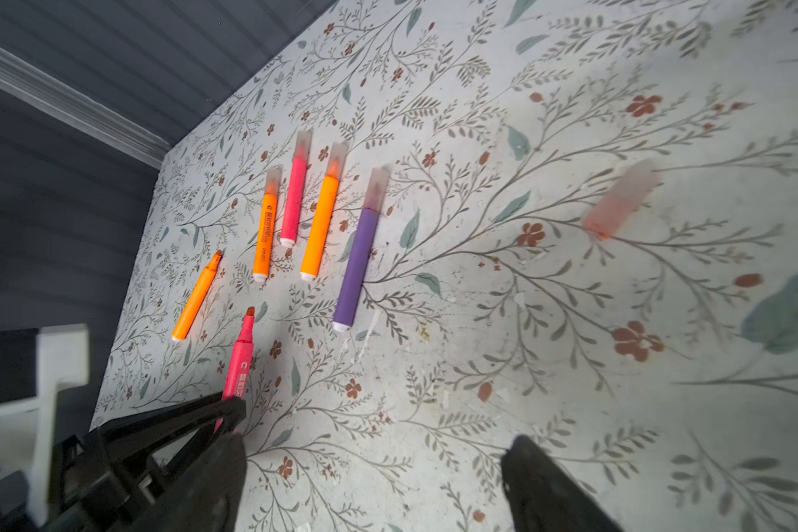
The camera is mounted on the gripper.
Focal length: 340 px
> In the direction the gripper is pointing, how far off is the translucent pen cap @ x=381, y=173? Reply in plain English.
For the fingertips to be even with the translucent pen cap @ x=381, y=173, the arm must advance 24.1 cm.
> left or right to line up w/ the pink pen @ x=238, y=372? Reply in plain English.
From the hand's current position, the pink pen @ x=238, y=372 is to the left.
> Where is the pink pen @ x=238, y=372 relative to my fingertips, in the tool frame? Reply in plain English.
Using the gripper's own axes, the move from the fingertips to the pink pen @ x=238, y=372 is 10.3 cm to the left, 10.0 cm down and 13.6 cm forward.
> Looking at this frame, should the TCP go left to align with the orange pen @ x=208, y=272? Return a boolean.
true
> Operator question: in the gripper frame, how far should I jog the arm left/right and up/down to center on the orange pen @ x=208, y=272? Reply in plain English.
The in-plane displacement from the gripper axis to the orange pen @ x=208, y=272 amounts to 21.0 cm to the left and 11.7 cm down.
